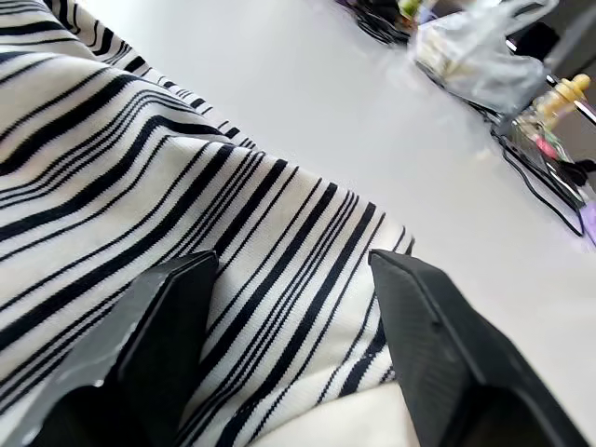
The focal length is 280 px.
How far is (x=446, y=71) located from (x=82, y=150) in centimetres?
71.7

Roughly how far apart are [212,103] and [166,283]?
0.408 ft

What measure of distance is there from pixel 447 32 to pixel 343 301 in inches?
27.88

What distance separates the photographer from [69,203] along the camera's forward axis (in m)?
0.086

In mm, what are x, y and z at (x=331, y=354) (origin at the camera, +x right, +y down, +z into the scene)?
(12, 37, 93)

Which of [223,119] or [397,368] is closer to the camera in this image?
[397,368]

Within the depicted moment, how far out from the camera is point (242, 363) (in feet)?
0.281

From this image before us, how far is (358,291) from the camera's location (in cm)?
10.9

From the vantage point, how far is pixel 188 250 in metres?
0.097

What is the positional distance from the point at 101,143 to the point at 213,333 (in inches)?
2.93

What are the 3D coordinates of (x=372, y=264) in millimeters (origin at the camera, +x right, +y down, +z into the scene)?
(27, 8, 99)

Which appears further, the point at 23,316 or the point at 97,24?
the point at 97,24

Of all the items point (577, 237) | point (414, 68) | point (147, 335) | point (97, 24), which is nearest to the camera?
point (147, 335)

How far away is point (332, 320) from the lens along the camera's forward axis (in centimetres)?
9.9

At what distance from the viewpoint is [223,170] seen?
11.0 cm

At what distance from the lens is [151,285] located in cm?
6.9

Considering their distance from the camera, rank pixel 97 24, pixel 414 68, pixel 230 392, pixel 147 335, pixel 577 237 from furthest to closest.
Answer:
pixel 414 68 > pixel 577 237 > pixel 97 24 > pixel 230 392 > pixel 147 335

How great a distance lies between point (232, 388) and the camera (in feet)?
0.269

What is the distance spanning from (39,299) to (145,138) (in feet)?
0.203

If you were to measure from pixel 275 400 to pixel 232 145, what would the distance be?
94 millimetres

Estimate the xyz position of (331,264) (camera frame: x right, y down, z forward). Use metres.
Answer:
(0.015, 0.010, 0.115)

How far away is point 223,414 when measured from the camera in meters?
0.078

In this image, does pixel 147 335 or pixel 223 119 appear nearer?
pixel 147 335
